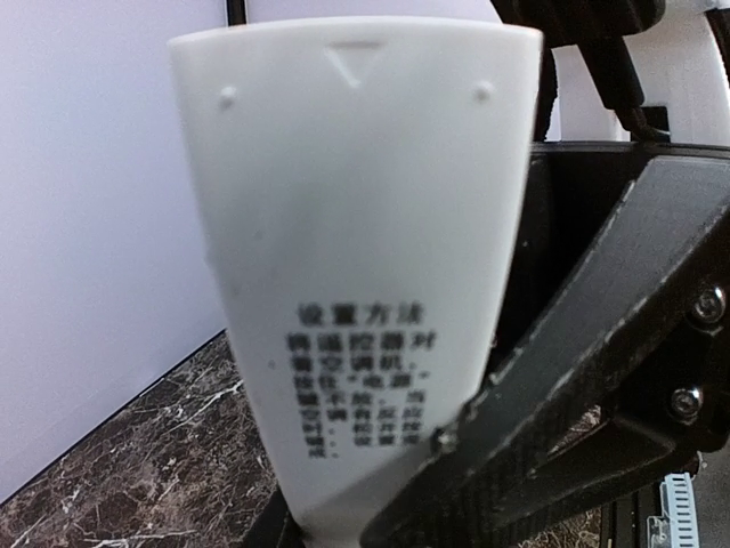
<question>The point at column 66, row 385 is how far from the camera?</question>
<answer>Around 49cm.</answer>
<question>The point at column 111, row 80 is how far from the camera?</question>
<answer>Around 50cm.</answer>
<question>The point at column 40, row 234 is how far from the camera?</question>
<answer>Around 44cm.</answer>
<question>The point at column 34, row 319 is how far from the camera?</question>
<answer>Around 44cm.</answer>
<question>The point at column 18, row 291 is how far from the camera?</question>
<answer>Around 42cm.</answer>
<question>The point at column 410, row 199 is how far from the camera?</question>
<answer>Around 3cm.</answer>
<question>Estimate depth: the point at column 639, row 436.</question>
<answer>Somewhere near 6cm.</answer>
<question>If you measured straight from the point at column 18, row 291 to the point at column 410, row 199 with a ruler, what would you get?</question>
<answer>About 62cm, straight-line.</answer>
